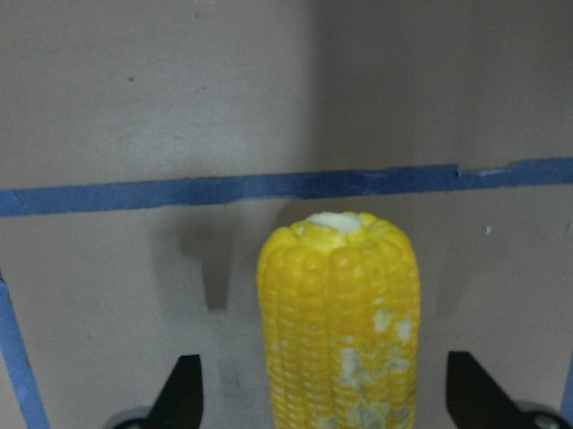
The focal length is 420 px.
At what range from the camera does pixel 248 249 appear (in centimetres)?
15.5

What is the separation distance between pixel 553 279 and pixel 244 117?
0.448ft

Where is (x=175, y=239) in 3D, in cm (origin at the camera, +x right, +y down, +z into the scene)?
(-4.2, 0.9, 15.3)

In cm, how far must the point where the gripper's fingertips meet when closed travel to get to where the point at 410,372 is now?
4.4

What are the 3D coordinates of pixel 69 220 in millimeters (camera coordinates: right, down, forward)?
(-78, 1, 148)

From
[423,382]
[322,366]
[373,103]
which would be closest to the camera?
[322,366]

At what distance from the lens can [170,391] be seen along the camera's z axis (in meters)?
0.121

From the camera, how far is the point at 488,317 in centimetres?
17.0

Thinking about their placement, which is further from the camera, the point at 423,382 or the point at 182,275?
the point at 423,382

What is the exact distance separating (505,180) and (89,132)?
14.6 cm

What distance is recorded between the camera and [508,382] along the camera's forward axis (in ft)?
0.598

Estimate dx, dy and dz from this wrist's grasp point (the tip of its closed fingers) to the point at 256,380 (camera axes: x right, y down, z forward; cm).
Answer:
(-2.6, 1.2, 1.6)

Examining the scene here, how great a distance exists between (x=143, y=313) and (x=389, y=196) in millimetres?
105

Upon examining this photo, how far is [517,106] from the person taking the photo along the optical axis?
142 millimetres

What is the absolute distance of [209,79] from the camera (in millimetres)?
135

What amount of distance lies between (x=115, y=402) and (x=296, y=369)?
0.100 m

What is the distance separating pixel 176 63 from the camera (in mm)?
132

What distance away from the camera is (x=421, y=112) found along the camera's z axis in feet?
0.463

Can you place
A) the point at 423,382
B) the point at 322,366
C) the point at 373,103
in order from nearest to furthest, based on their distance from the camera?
1. the point at 322,366
2. the point at 373,103
3. the point at 423,382

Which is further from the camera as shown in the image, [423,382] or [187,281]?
[423,382]

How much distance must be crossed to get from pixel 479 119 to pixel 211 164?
0.093 m

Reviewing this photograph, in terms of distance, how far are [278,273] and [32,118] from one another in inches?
3.79

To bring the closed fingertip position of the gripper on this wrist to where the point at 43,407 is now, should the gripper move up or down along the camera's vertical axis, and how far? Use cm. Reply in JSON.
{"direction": "down", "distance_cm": 2.4}

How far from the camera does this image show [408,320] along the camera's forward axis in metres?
0.118

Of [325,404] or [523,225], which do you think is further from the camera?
[523,225]

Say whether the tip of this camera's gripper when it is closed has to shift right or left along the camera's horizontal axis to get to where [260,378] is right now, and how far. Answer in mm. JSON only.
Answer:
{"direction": "left", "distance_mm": 24}

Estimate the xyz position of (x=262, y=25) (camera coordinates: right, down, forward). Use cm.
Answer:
(-0.8, -6.0, 13.0)
